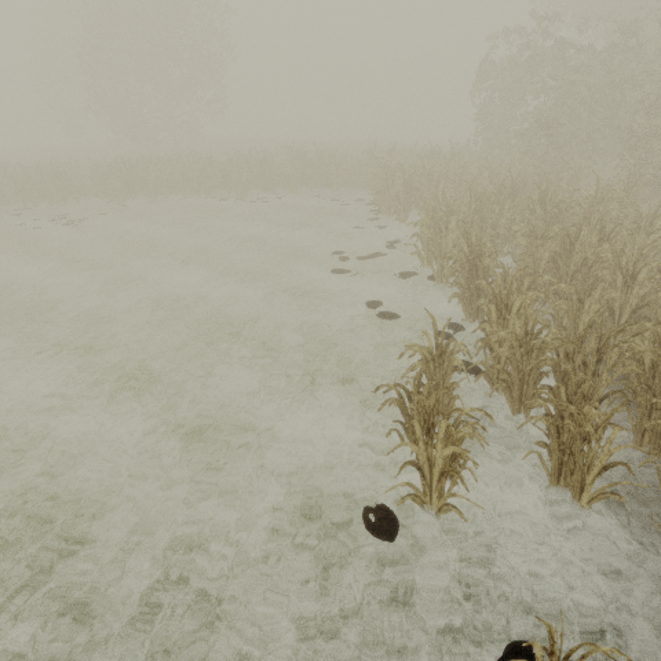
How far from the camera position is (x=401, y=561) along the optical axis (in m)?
4.67

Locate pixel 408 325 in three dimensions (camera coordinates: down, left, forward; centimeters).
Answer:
(-9, -159, 943)

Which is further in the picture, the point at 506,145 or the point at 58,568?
the point at 506,145

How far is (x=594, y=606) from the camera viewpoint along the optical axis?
4141 mm

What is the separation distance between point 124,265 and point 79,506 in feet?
31.5

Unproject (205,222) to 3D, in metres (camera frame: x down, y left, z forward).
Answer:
(-4.34, 5.07, 17.46)

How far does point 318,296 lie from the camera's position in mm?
10973

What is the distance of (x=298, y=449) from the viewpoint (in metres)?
6.29

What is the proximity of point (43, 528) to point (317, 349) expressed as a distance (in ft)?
17.5

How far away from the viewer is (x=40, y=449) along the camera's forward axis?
247 inches

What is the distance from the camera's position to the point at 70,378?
795 cm

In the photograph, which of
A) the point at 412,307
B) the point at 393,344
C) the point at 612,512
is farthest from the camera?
the point at 412,307

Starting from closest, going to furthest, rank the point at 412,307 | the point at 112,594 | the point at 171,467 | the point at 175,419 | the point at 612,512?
the point at 112,594 → the point at 612,512 → the point at 171,467 → the point at 175,419 → the point at 412,307

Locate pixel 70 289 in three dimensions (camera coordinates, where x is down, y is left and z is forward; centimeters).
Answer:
(-113, 723, 1166)

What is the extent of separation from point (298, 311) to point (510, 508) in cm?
632

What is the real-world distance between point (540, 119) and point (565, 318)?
551 inches

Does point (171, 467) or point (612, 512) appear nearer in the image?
point (612, 512)

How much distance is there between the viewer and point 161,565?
4680 mm

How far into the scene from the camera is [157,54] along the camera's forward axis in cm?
2859

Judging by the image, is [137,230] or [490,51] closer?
[137,230]

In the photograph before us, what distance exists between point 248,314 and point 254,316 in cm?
16

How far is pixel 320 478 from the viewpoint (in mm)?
5807
